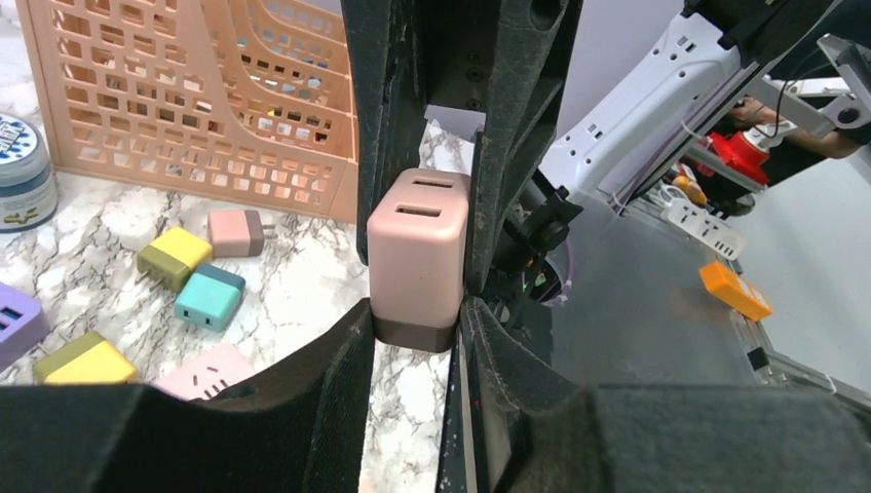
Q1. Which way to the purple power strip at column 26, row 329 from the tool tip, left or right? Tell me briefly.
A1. Hmm, left.

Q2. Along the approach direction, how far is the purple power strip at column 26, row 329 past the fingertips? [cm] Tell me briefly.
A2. 7 centimeters ahead.

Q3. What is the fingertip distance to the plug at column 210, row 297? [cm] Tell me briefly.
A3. 28 centimeters from the fingertips.

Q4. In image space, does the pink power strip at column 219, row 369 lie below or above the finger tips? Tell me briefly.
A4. The pink power strip at column 219, row 369 appears below the finger tips in the camera image.

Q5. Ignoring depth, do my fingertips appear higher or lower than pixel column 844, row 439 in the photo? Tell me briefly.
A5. In the photo, the fingertips appear higher than pixel column 844, row 439.

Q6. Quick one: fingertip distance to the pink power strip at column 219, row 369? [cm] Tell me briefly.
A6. About 25 centimeters.

